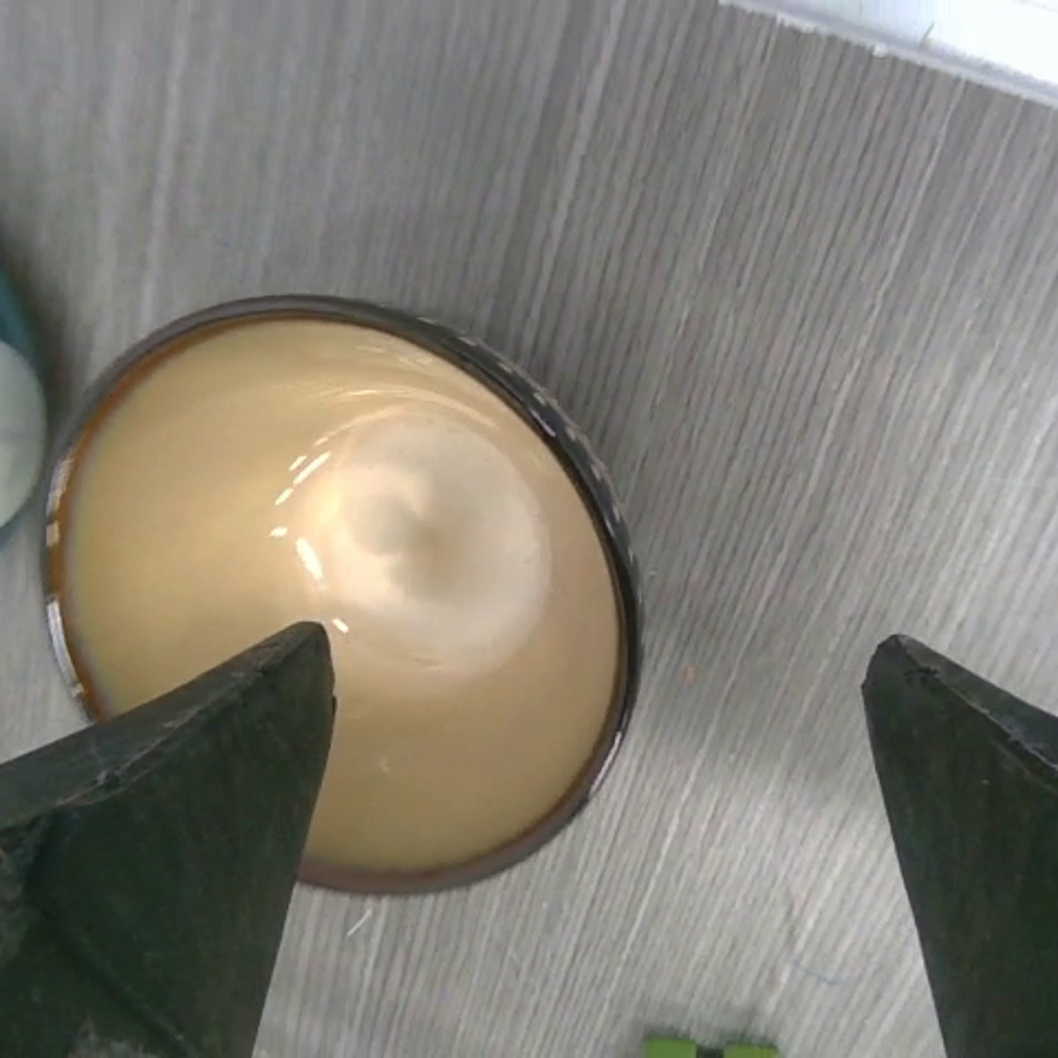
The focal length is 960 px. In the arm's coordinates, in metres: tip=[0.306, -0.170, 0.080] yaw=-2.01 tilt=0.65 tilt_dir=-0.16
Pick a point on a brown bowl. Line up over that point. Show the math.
Brown bowl: at (300, 307)
Where the gripper would land: (613, 631)
Offset right in the image ≈ -0.051 m
Offset up in the image ≈ 0.052 m
Image right, in the arm's axes = (cos(yaw), sin(yaw)) = (cos(-2.01), sin(-2.01)) = (-0.425, -0.905)
Image up, in the arm's axes = (-sin(yaw), cos(yaw)) = (0.905, -0.425)
Move = offset right × image right + offset up × image up = -0.051 × (-0.425, -0.905) + 0.052 × (0.905, -0.425) = (0.069, 0.024) m
Goal = tip + move = (0.306, -0.170) + (0.069, 0.024) = (0.375, -0.146) m
Distance to move = √(0.069² + 0.024²) = 0.073 m
Lined up before the move (within 0.02 m)? 0.073 ≥ 0.02, so no
